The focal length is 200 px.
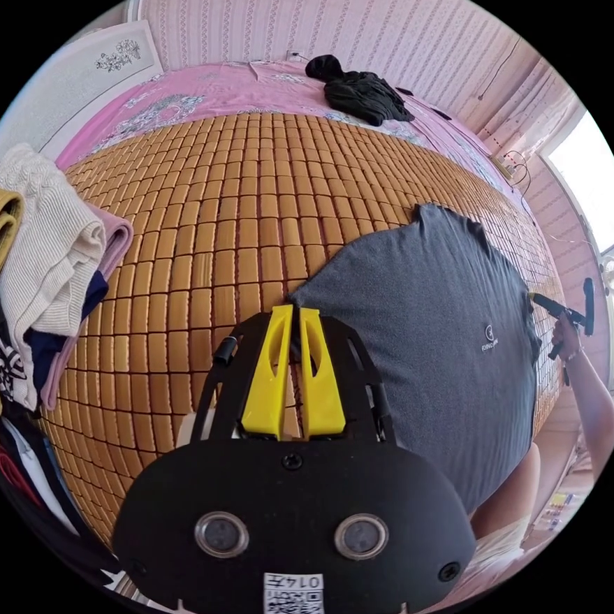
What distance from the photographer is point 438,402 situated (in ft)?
0.605

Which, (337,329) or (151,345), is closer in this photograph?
(337,329)

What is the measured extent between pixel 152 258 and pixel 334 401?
0.732 feet

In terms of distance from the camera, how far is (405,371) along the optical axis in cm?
18.7

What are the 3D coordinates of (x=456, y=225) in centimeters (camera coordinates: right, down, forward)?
(27.9, -15.0, 28.5)

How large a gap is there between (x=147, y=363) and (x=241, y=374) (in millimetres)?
146

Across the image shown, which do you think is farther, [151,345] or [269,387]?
[151,345]

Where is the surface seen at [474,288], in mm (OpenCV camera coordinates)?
(272, -29, 251)

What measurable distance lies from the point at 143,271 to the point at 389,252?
11.07 inches

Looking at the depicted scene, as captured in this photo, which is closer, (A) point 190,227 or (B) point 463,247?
(A) point 190,227

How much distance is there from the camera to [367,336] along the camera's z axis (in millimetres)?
189

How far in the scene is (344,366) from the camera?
82 mm

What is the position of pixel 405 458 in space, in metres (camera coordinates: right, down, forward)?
(0.030, 0.046, 0.045)

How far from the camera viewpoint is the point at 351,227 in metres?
0.223

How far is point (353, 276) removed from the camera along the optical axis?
0.201m

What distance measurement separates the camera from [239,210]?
205 millimetres

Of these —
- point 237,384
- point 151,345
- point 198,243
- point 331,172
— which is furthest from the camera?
point 331,172

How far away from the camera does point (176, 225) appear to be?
18.4cm

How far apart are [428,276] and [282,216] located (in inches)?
7.84

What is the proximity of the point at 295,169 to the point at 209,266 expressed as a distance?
0.185 m

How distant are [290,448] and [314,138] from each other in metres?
0.410

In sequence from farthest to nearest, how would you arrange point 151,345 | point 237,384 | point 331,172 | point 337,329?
1. point 331,172
2. point 151,345
3. point 337,329
4. point 237,384

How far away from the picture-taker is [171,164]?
213 mm
